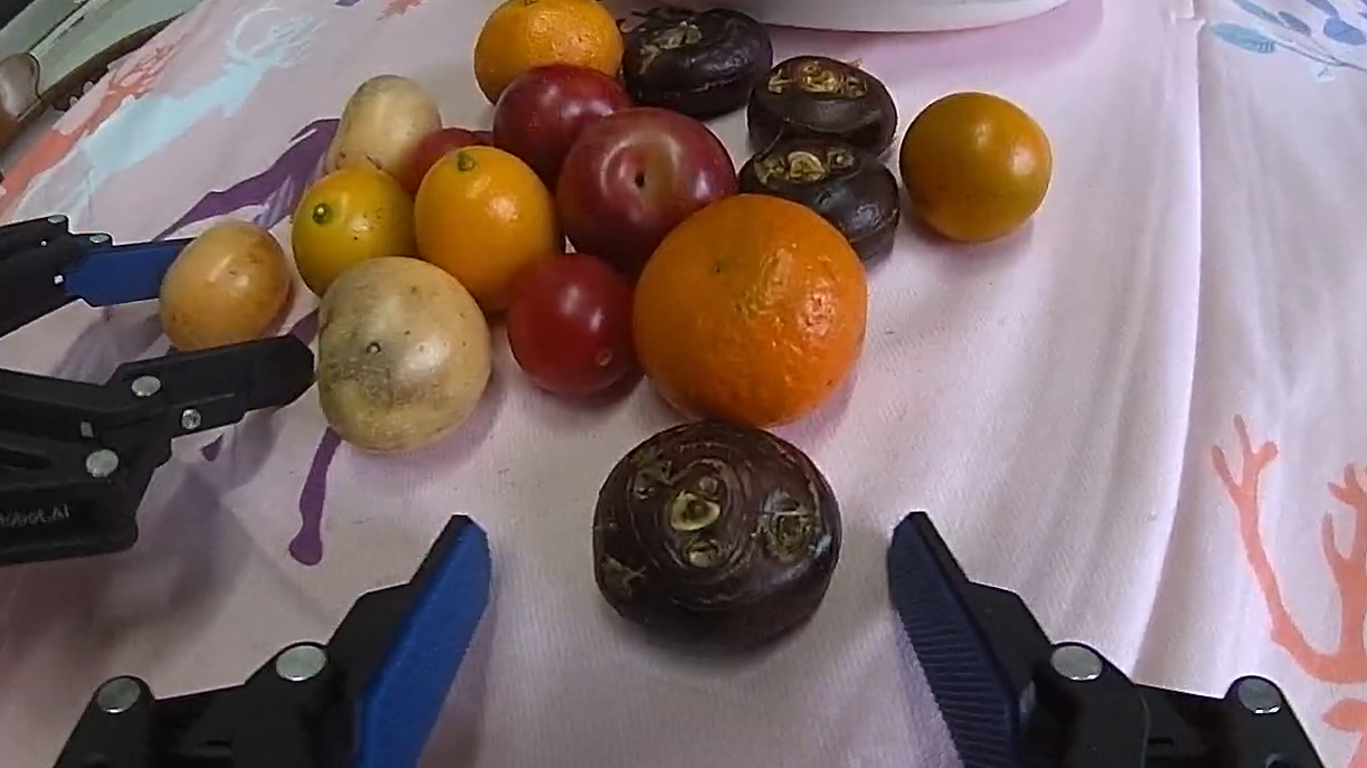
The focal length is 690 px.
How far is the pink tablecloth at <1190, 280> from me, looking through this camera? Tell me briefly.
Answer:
The depth of the pink tablecloth at <1190, 280> is 14.8 centimeters.
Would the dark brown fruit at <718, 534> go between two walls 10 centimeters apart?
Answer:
yes
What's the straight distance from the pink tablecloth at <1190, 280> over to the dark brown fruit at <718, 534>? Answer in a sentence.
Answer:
Taking depth into account, the pink tablecloth at <1190, 280> and the dark brown fruit at <718, 534> are 14.3 centimeters apart.
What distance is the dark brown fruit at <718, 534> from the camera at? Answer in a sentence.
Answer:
In camera coordinates, the dark brown fruit at <718, 534> has a depth of 10.6 centimeters.
